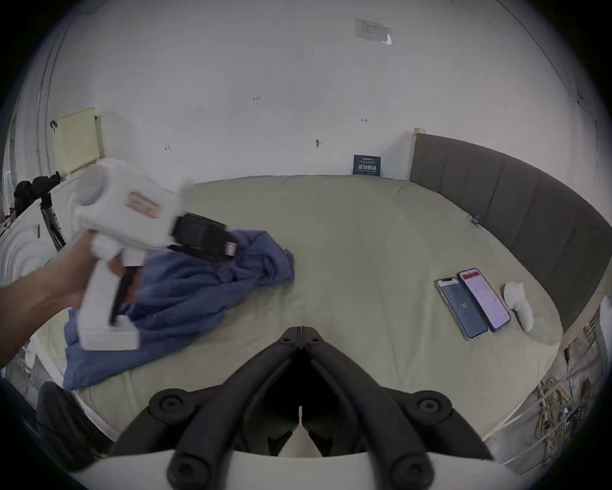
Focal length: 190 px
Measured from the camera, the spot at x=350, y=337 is 248mm away.
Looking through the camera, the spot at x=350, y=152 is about 1015mm away.
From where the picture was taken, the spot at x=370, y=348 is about 231mm away.
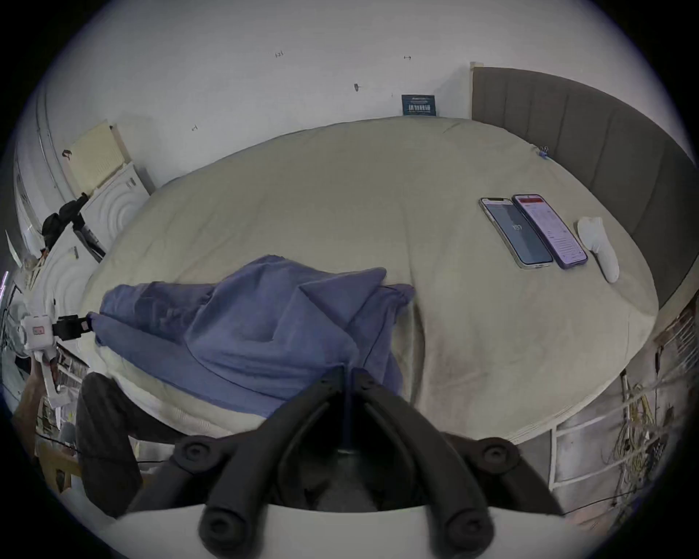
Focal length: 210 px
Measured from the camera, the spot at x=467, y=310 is 187mm away.
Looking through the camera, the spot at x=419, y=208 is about 291mm away.
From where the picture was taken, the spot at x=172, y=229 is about 426mm away.
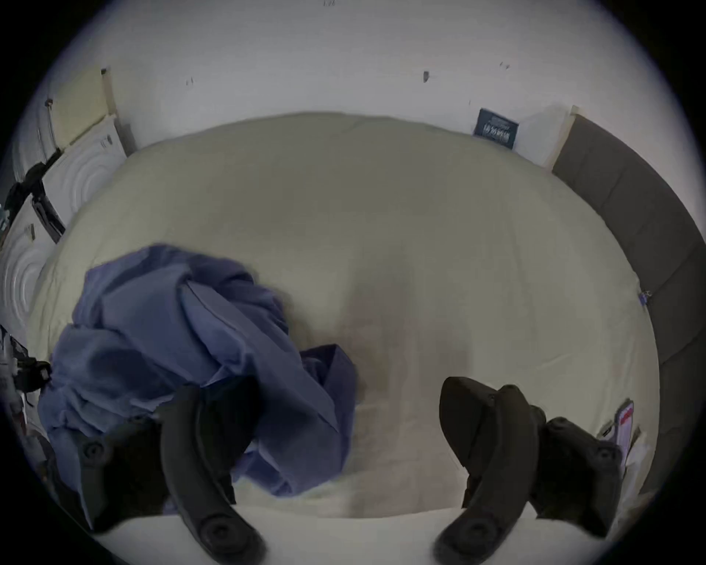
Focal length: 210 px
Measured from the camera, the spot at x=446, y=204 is 233mm away.
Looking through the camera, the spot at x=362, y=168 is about 263mm away.
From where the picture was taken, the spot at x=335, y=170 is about 254mm away.
